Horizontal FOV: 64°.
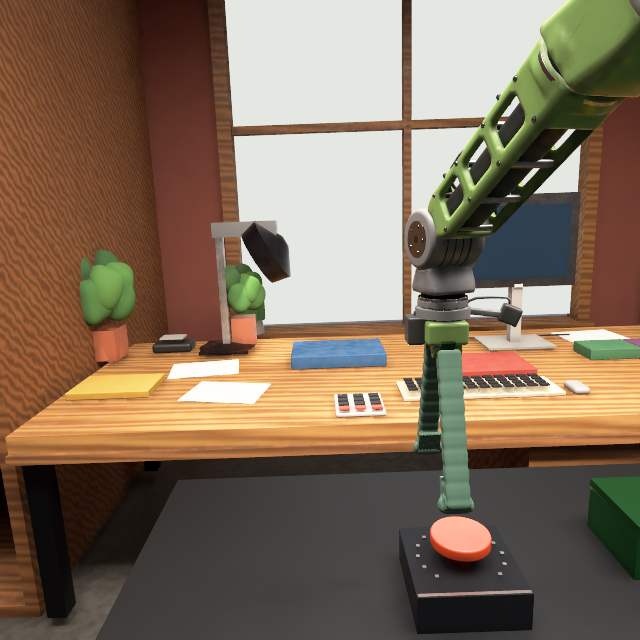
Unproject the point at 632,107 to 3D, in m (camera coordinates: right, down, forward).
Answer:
(2.064, -1.403, 3.392)

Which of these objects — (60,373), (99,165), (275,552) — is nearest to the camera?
(275,552)

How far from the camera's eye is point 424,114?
3.431 m

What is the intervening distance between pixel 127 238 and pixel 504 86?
2599mm

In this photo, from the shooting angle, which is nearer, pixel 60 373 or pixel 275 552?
pixel 275 552

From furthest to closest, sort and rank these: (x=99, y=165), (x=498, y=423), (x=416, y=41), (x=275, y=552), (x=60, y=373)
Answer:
(x=416, y=41), (x=99, y=165), (x=60, y=373), (x=498, y=423), (x=275, y=552)

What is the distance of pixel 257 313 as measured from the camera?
3.469 m

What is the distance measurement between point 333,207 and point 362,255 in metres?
0.390

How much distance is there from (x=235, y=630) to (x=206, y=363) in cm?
163.3

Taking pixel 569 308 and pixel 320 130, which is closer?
pixel 320 130

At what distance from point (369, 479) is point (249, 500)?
0.976ft

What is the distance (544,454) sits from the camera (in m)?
1.697

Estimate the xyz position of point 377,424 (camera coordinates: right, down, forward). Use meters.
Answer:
(0.185, 0.336, 1.650)

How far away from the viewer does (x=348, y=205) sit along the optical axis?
3550mm

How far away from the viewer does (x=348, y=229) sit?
3.583 metres

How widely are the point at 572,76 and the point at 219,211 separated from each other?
3.296 m

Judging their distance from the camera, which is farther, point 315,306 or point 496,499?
point 315,306

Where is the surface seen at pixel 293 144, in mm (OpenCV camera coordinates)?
(-179, -1184, 3465)

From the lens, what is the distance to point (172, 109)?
3.377m

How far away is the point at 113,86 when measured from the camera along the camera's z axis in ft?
9.145

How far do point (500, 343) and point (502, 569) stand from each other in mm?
1764

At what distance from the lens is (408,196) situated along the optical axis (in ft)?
11.357

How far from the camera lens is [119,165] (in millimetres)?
2832
